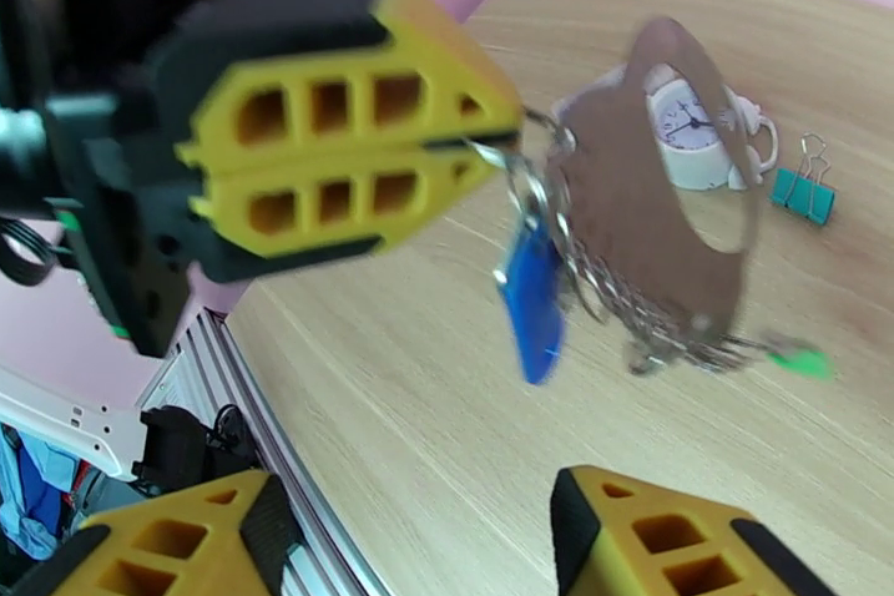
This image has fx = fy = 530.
(1) Would the gripper have to move left to line up with the round white clock at (698, 166)?
Solution: no
(2) In this photo, is the gripper on the right or the left side of the teal binder clip at (798, 192)?
Solution: left
(3) After the gripper moves 6 in in its pointing direction, are the fingertips beyond the point level with the round white clock at (698, 166)?
Solution: no
